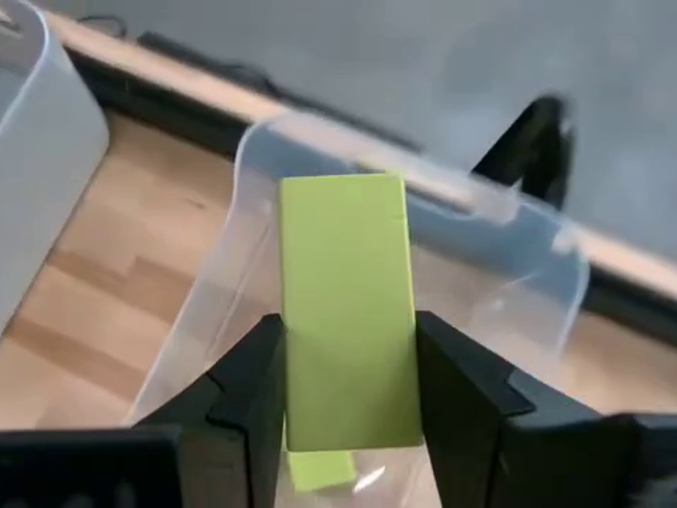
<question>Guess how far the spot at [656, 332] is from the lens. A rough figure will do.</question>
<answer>Approx. 25 cm.</answer>
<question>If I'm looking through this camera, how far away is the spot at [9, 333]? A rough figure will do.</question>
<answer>Approx. 23 cm.</answer>
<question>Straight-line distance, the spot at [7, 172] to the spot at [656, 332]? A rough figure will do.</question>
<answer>Approx. 32 cm.</answer>
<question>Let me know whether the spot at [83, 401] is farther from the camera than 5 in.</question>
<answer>Yep.</answer>
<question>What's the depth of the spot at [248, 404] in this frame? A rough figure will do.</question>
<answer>Approx. 7 cm.</answer>
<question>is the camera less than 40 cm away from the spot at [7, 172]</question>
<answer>Yep.</answer>
